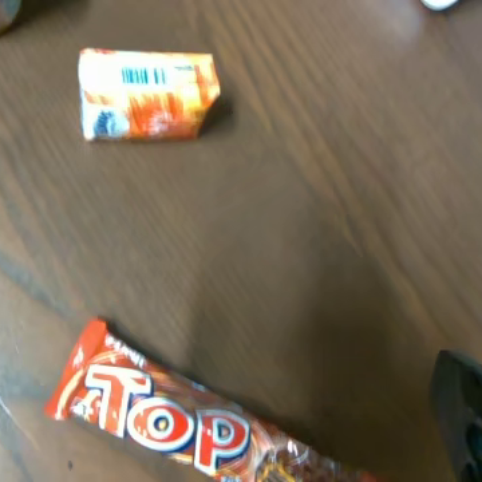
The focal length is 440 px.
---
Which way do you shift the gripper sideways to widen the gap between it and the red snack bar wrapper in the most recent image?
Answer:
right
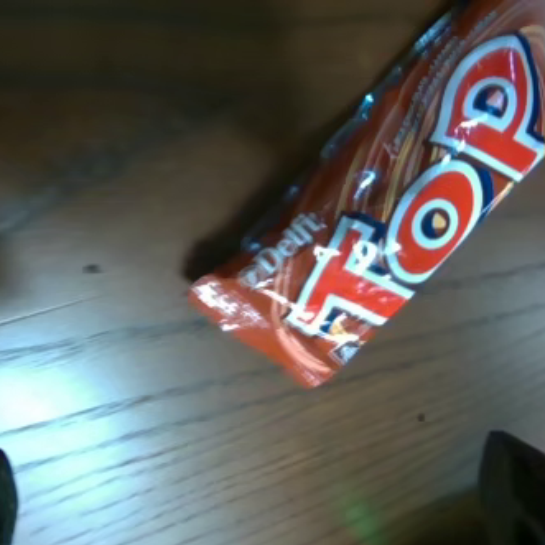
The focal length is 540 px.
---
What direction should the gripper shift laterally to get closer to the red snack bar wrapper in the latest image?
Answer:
right
